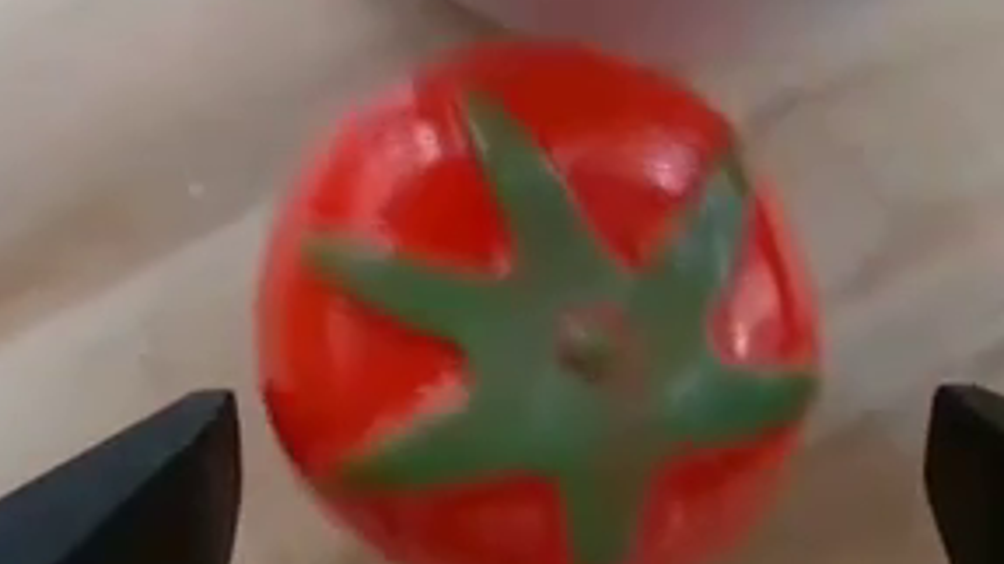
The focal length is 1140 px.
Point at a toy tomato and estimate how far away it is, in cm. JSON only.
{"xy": [543, 320], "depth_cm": 9.3}
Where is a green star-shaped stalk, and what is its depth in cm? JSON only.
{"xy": [603, 394], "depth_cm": 9.4}
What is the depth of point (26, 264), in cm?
14.2
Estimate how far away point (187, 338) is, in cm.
14.1
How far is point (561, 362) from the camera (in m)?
0.093
